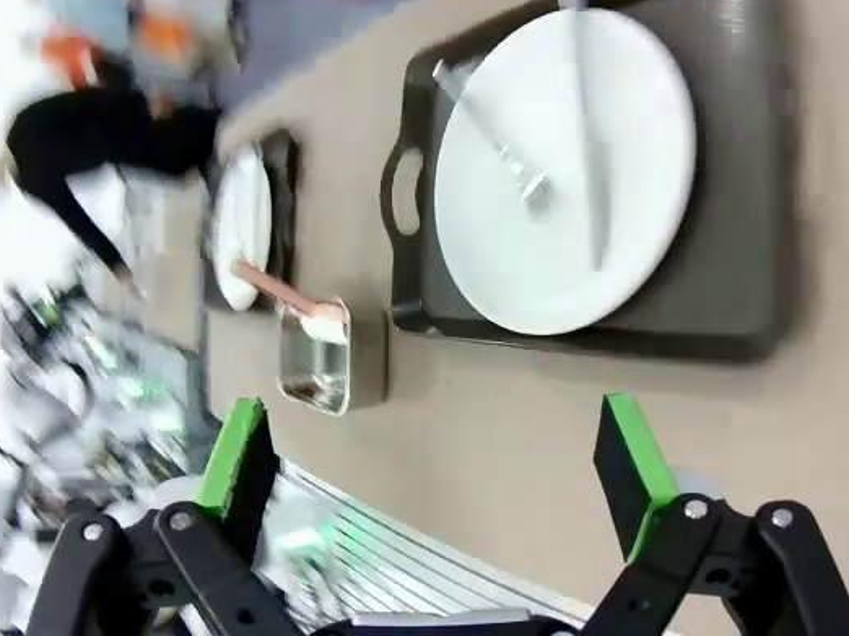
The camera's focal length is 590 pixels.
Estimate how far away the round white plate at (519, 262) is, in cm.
45.7
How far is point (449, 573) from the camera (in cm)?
75.2
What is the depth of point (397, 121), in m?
0.66
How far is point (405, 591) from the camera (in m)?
0.82
